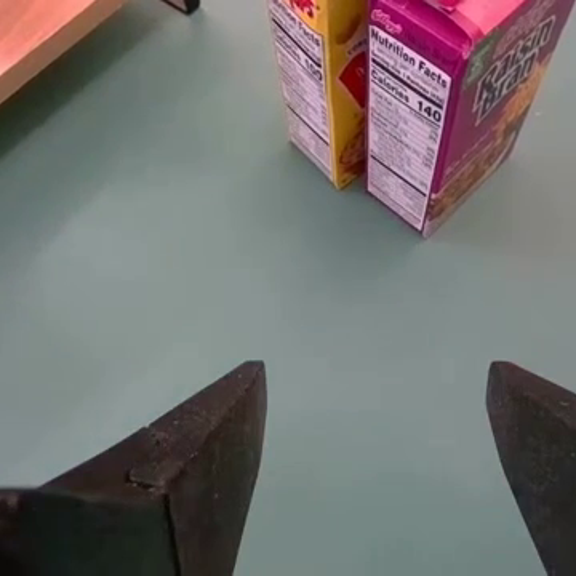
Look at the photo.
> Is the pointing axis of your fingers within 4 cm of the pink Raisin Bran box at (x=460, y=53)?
No.
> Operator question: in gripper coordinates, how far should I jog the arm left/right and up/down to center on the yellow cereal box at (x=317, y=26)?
Left 1.5 cm; up 8.2 cm.
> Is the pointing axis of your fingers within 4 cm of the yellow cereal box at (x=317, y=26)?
No.
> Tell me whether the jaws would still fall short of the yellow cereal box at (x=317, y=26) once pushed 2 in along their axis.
Yes.
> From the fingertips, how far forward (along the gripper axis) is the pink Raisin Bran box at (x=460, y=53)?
Approximately 7.5 cm.
